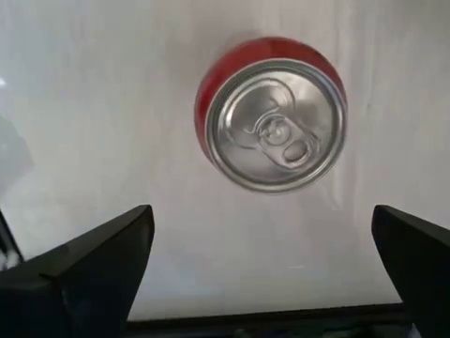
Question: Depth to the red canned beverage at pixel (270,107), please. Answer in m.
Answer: 0.12

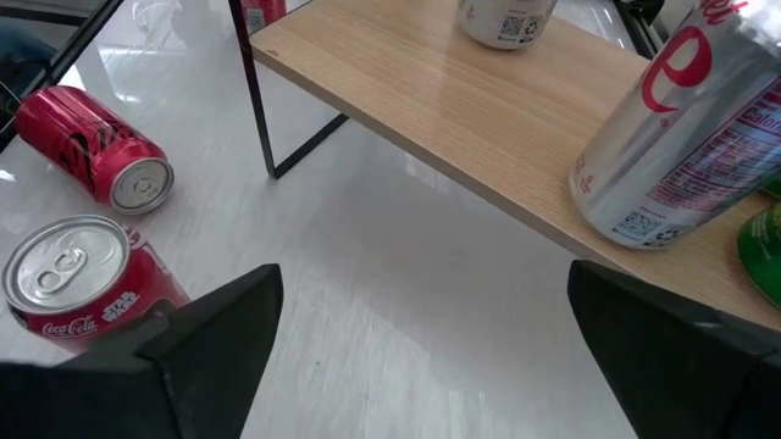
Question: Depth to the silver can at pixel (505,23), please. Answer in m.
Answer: 0.27

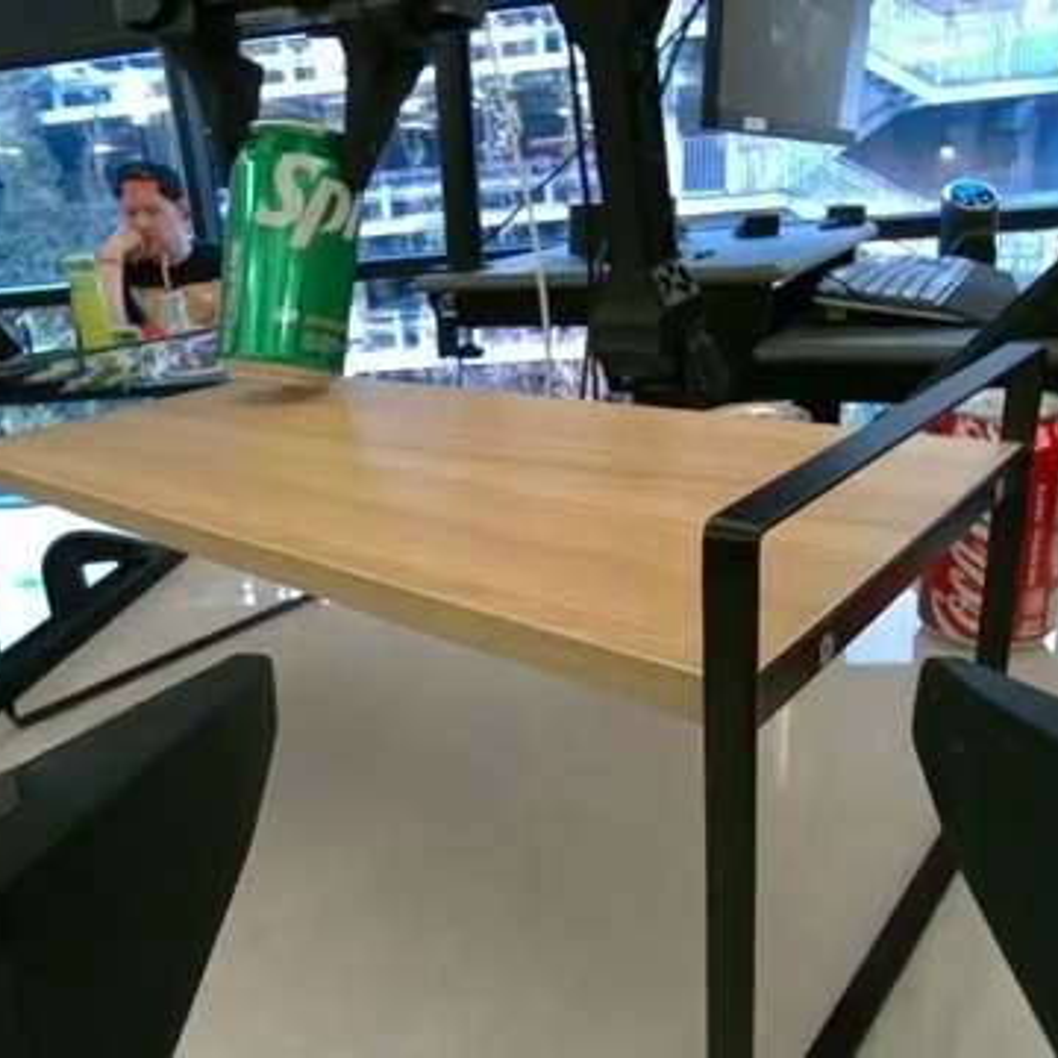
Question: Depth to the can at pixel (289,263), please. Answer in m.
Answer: 0.46

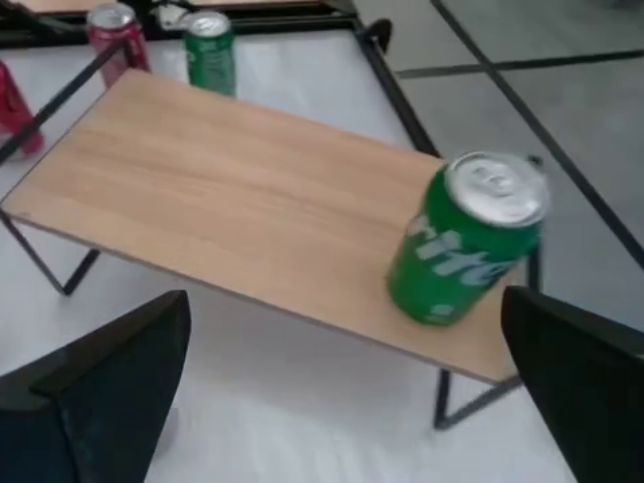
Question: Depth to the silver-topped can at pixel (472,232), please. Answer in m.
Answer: 0.22

